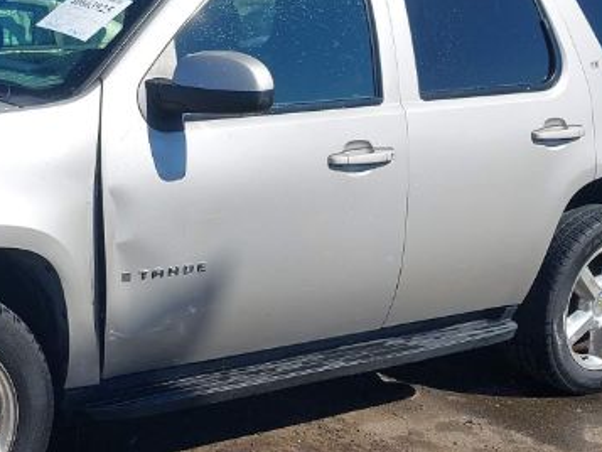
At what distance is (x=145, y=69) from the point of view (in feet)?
11.9

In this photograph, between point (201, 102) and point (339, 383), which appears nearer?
point (201, 102)

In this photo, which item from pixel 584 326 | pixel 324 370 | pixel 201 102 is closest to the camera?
pixel 201 102

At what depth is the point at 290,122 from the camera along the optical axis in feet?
12.9

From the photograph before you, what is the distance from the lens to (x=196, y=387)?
12.6ft

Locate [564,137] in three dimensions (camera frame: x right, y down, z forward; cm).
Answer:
(101, -35, 478)

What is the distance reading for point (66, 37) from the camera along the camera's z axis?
3.79m

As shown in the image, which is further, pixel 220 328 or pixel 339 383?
pixel 339 383

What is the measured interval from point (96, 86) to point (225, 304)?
32.8 inches

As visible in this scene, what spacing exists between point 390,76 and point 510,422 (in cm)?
161

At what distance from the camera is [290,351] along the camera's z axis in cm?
421

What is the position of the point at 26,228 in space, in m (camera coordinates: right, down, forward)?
(-0.78, 0.01, 3.31)

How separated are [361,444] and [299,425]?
0.28 m

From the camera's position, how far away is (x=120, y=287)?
357cm

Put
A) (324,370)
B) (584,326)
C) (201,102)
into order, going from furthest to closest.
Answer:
(584,326) → (324,370) → (201,102)

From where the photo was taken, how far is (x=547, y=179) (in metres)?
4.76

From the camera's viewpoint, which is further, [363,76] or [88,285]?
[363,76]

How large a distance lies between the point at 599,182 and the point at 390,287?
1.35 m

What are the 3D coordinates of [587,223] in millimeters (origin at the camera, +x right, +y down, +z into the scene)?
(1162, -12, 5051)

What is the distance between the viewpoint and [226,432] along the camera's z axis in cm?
461

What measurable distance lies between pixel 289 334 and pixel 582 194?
1698 mm

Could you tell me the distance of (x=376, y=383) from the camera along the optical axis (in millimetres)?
5331

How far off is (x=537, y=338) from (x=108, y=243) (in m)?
2.23
